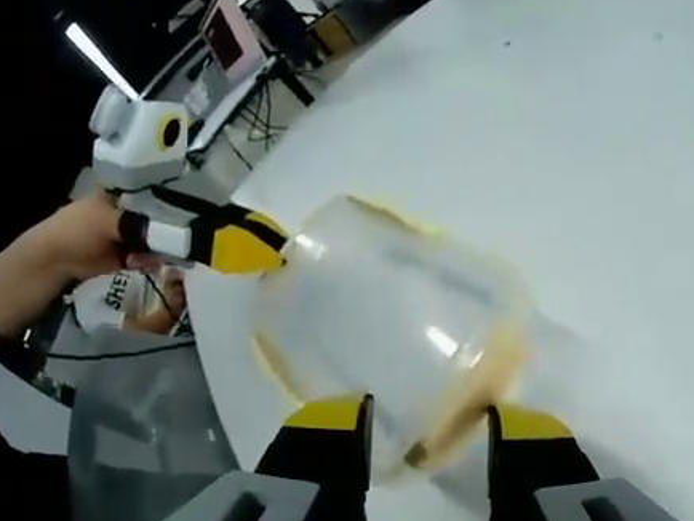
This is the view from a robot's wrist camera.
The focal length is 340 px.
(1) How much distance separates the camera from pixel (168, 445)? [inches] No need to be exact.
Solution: 11 in
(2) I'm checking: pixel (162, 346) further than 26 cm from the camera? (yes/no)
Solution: Yes
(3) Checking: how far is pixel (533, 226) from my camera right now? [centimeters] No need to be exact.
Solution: 20 cm
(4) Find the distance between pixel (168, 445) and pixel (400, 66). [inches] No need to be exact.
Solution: 26 in
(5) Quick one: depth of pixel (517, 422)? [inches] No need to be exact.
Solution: 3 in
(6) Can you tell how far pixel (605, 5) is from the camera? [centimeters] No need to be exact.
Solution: 27 cm
